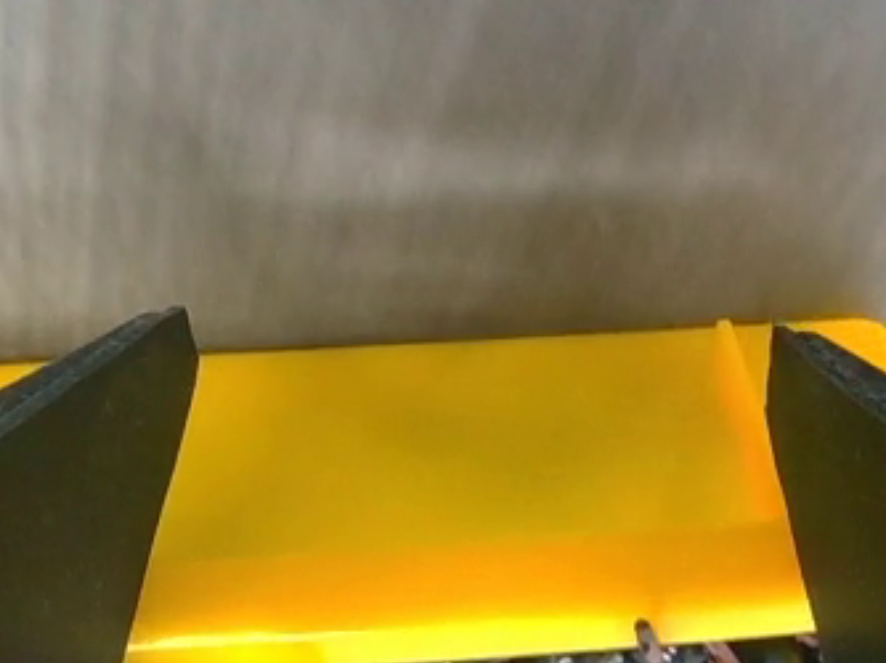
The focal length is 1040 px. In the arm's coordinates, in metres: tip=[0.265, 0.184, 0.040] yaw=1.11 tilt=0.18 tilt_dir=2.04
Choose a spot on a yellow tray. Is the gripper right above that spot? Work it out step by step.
Yellow tray: pixel (454, 497)
Spot straight below the gripper: (457, 213)
Gap right in the picture ~ -0.004 m
Gap up in the picture ~ -0.028 m
Picture right, in the arm's axes = (cos(yaw), sin(yaw)) = (cos(1.11), sin(1.11)) = (0.445, 0.896)
Picture up, in the arm's axes = (-sin(yaw), cos(yaw)) = (-0.896, 0.445)
Move = gap right * picture right + gap up * picture up = -0.004 * (0.445, 0.896) + (-0.028) * (-0.896, 0.445) = (0.023, -0.016) m
Target = tip + move = (0.265, 0.184) + (0.023, -0.016) = (0.288, 0.168) m
Distance to move = sqrt(0.023**2 + (-0.016)**2) = 0.028 m
Lined up (within 0.02 m)? 0.028 >= 0.02, so no
